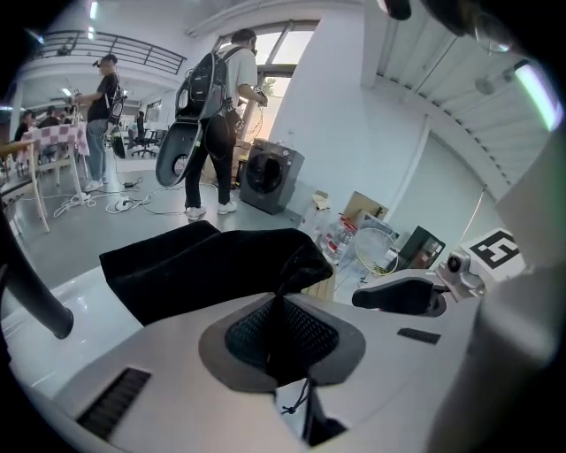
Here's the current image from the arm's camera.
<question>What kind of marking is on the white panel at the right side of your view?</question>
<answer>It has a black-and-white square marker pattern.</answer>
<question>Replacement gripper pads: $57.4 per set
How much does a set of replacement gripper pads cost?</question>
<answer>$57.4 per set</answer>
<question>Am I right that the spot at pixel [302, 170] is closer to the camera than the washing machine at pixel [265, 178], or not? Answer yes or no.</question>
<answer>No.</answer>
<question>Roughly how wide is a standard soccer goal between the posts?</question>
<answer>About 7.32 metres</answer>
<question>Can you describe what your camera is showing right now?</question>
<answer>I see a bright workshop-like room with my gripper in front, a dark cloth on a pale surface, two people standing further back, and a dark front-loading machine by the wall.</answer>
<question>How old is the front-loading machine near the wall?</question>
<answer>I can't tell its age from the picture.</answer>
